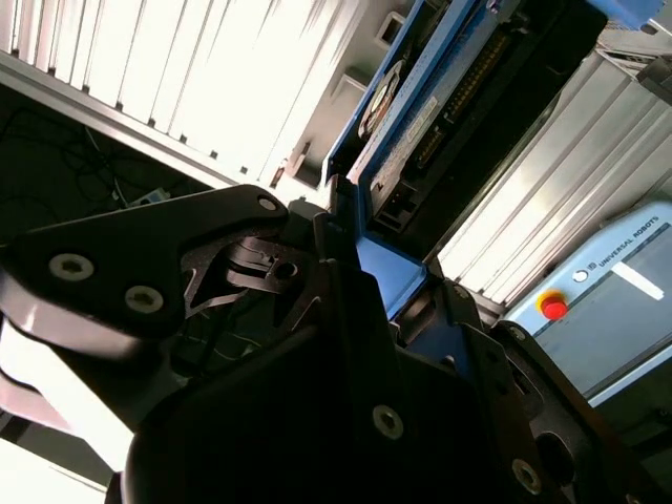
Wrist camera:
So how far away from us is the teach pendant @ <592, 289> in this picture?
0.523 metres or so.
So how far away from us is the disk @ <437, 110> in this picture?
0.124 metres or so.
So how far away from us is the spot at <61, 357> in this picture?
0.066 metres or so.
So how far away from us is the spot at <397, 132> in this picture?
0.151 metres or so.
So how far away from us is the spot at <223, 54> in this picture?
0.439 metres or so.
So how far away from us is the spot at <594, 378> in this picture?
0.600 metres or so.
